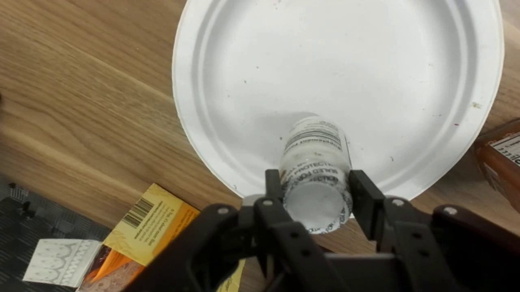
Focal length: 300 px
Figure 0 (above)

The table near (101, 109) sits 260 millimetres from the camera.
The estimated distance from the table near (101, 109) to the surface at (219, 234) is 208 millimetres.
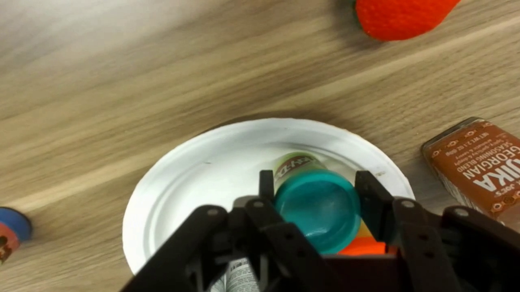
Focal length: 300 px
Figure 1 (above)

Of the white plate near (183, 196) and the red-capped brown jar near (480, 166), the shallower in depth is the red-capped brown jar.
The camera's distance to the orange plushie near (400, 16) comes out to 133 millimetres.
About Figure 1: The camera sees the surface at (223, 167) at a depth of 204 millimetres.
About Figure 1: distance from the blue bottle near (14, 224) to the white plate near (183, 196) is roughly 122 millimetres
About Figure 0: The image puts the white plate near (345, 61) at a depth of 214 millimetres.
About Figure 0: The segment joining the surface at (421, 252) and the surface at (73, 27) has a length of 272 millimetres.
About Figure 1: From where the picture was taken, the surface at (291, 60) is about 178 millimetres away.
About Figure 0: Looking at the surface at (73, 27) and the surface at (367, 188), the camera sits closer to the surface at (367, 188).
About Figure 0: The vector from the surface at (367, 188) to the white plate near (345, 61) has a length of 109 millimetres.
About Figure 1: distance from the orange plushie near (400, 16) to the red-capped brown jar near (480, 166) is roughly 98 millimetres
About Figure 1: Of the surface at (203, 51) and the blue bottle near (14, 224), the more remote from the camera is the blue bottle near (14, 224).
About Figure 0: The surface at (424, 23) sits 189 millimetres from the camera.
